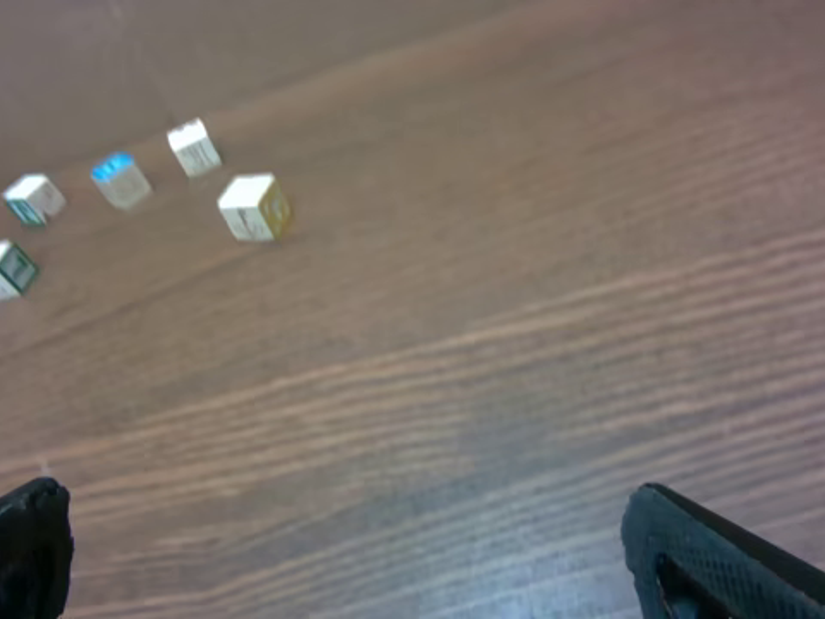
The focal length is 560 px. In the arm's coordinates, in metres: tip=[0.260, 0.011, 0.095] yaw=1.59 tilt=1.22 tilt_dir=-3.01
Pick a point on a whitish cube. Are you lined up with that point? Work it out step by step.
Whitish cube: at (255, 208)
Spot straight below the gripper: below the picture
Gap right in the picture ≈ -0.093 m
Gap up in the picture ≈ 0.235 m
Picture right, in the arm's axes = (cos(yaw), sin(yaw)) = (cos(1.59), sin(1.59)) = (-0.019, 1.000)
Picture up, in the arm's axes = (-sin(yaw), cos(yaw)) = (-1.000, -0.019)
Move = gap right × picture right + gap up × picture up = -0.093 × (-0.019, 1.000) + 0.235 × (-1.000, -0.019) = (-0.233, -0.097) m
Goal = tip + move = (0.260, 0.011) + (-0.233, -0.097) = (0.027, -0.086) m
Length of the move = √((-0.233)² + (-0.097)²) = 0.252 m
Lined up (within 0.02 m)? 0.252 ≥ 0.02, so no
